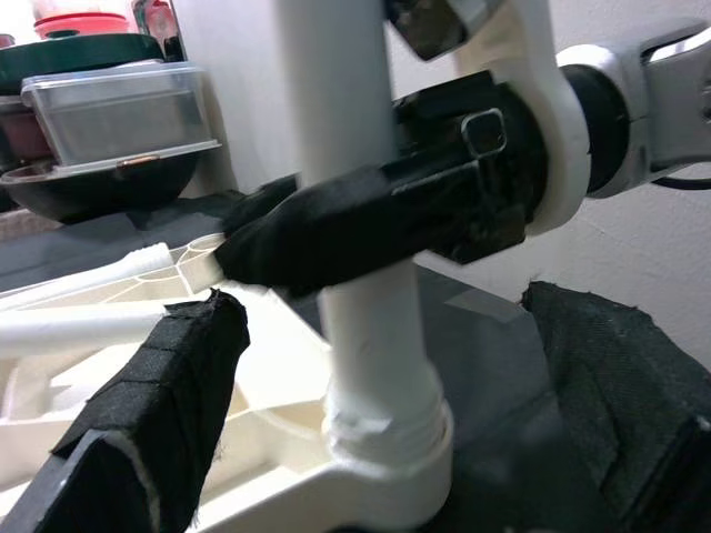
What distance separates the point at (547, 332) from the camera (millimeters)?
93 mm or so.
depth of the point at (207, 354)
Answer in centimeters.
8.1 cm.
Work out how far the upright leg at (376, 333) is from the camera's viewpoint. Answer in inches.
Depth: 6.8 in.
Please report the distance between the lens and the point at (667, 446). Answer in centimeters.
6.0 cm or so.
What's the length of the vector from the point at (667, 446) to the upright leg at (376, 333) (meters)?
approx 0.119 m
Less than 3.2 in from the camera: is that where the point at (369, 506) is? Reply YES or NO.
NO.
